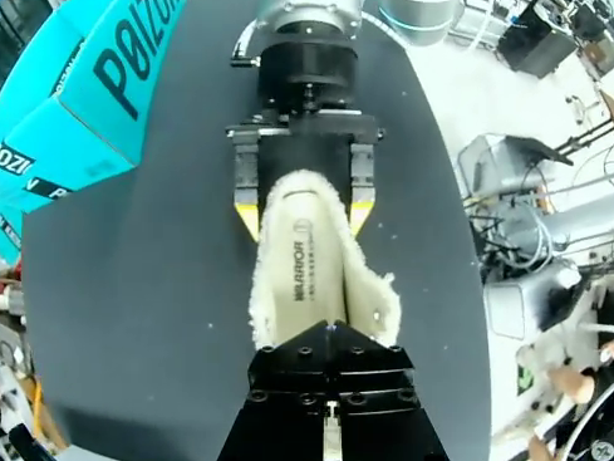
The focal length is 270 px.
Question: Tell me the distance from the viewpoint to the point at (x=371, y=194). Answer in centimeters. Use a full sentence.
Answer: The image puts the point at (x=371, y=194) at a depth of 23 centimeters.

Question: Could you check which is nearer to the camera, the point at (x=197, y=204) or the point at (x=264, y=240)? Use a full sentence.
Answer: Of the point at (x=197, y=204) and the point at (x=264, y=240), the lower depth value goes to the point at (x=264, y=240).

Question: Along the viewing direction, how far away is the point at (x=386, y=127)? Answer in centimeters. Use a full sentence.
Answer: The camera is separated from the point at (x=386, y=127) by 29 centimeters.

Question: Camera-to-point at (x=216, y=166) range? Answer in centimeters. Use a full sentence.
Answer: Along the camera's viewing axis, the point at (x=216, y=166) is 27 centimeters out.

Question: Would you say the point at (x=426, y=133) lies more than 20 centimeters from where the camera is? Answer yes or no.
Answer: Yes.

